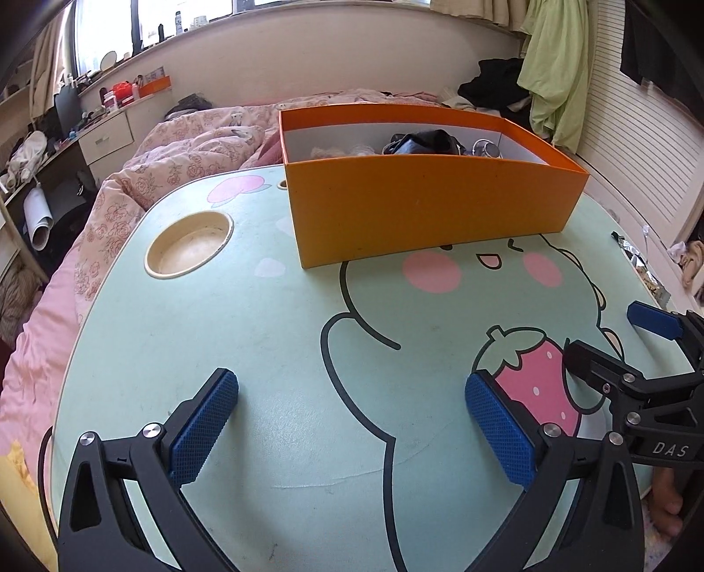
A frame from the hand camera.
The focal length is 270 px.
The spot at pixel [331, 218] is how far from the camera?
It's about 5.3 inches away.
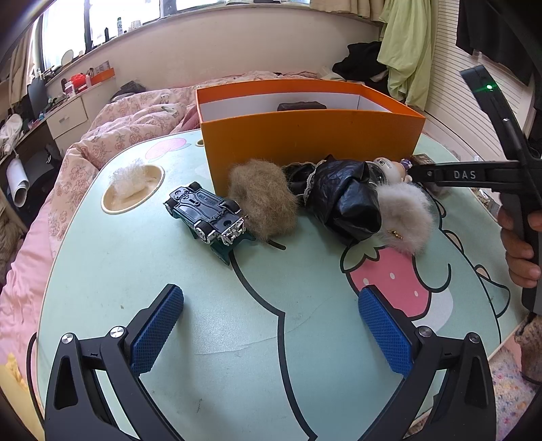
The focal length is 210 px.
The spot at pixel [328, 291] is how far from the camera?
It's about 4.6 inches away.
